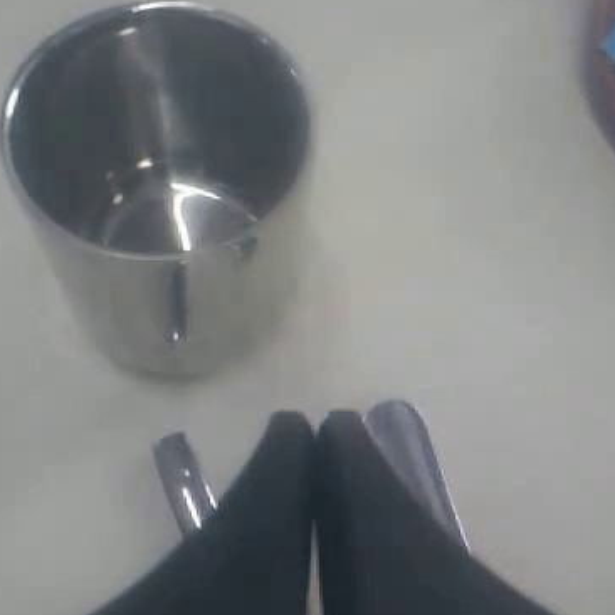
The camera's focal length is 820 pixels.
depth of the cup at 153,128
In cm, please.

That's 21.7 centimetres.

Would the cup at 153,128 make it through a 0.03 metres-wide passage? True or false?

false

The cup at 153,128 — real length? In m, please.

Maybe 0.093 metres.

